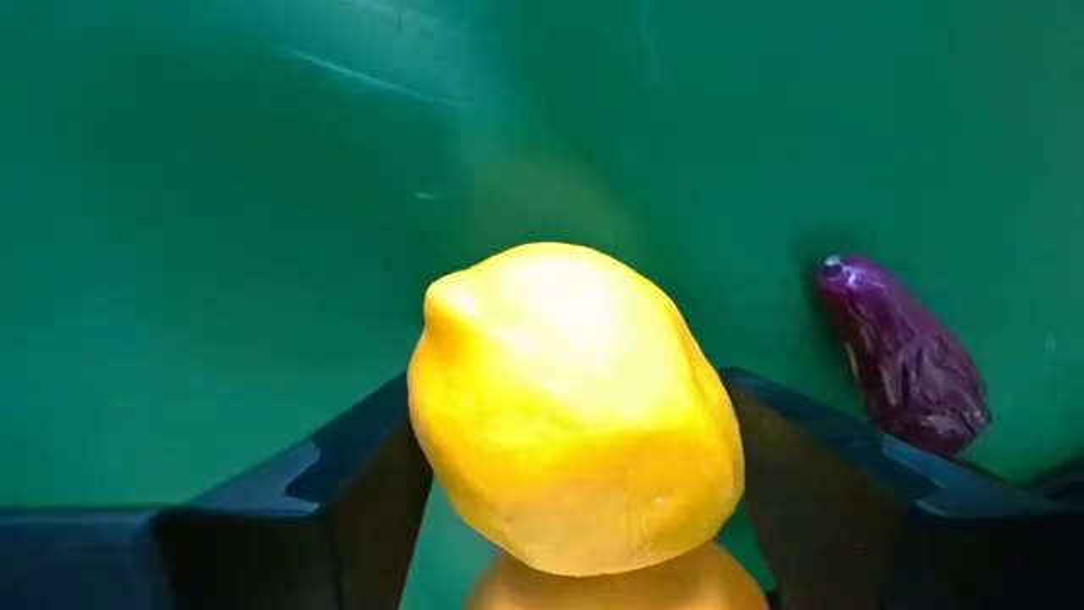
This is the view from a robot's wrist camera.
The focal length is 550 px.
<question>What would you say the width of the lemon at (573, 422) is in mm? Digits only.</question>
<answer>45</answer>
